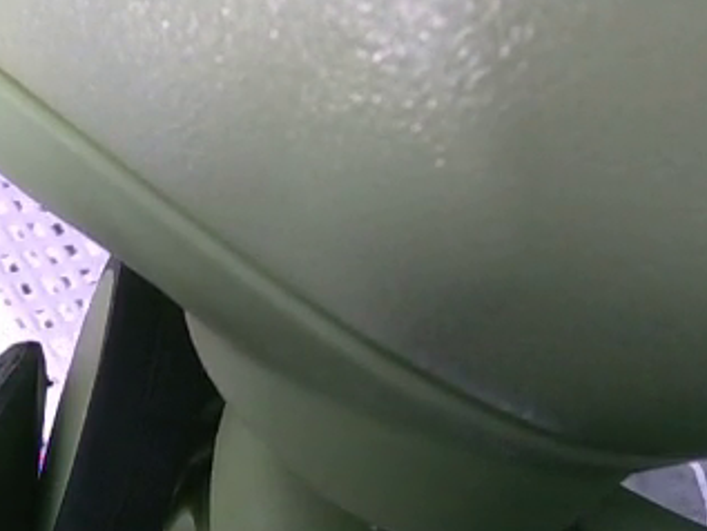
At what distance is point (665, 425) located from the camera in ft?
0.20

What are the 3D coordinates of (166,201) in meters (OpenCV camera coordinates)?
(-0.014, -0.005, 0.062)

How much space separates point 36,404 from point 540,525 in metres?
0.08

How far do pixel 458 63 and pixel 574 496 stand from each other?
41 millimetres

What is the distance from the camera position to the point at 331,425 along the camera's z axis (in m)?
0.07

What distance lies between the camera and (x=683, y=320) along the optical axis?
55 mm

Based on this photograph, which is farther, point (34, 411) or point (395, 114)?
point (34, 411)

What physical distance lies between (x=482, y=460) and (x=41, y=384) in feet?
0.27

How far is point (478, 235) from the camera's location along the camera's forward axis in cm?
5.5

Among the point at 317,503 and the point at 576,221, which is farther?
the point at 317,503

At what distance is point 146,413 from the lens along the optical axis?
97 millimetres

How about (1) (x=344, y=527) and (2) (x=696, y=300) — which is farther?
(1) (x=344, y=527)

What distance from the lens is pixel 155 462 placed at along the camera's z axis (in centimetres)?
9.9

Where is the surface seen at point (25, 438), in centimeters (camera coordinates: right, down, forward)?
(-4.7, 2.5, 12.0)

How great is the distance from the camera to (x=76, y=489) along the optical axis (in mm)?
98

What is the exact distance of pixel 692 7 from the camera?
0.153ft

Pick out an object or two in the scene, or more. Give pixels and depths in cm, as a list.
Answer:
- green shell [525,16]: 4.8 cm
- caster wheel [126,462]: 9.8 cm
